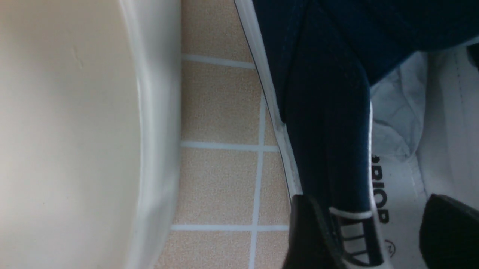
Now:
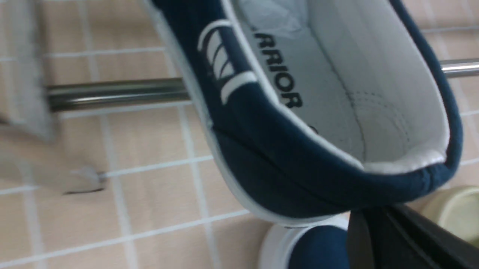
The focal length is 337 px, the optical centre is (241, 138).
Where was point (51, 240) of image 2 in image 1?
out of view
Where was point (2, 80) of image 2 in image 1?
out of view
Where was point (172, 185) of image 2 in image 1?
out of view
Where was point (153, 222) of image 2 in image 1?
out of view
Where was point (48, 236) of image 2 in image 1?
out of view
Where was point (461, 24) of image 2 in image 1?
out of view
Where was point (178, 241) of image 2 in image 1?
out of view
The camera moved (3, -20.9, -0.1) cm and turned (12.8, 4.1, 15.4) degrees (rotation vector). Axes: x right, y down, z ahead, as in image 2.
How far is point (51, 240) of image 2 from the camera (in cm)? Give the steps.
Same point in image 1: out of view, so can't triangulate
Depth ≈ 19.0 cm
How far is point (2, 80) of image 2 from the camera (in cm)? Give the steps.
Same point in image 1: out of view, so can't triangulate
Depth ≈ 20.1 cm
